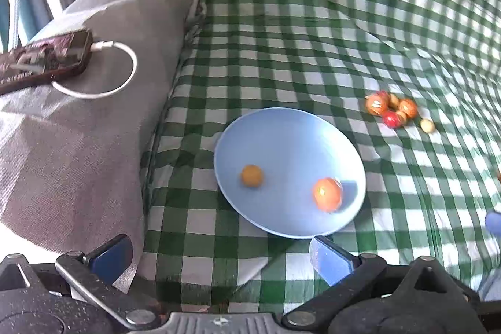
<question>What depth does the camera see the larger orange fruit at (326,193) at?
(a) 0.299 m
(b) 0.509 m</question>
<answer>(a)</answer>
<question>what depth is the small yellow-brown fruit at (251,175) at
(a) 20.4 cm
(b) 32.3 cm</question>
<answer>(b)</answer>
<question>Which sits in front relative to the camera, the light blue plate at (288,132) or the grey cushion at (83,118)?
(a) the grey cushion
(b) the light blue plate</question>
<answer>(a)</answer>
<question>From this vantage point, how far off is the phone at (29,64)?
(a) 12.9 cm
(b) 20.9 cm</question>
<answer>(b)</answer>
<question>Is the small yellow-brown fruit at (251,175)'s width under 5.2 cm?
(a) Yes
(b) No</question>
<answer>(a)</answer>
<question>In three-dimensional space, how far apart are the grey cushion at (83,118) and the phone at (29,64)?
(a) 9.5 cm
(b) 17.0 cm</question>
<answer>(a)</answer>
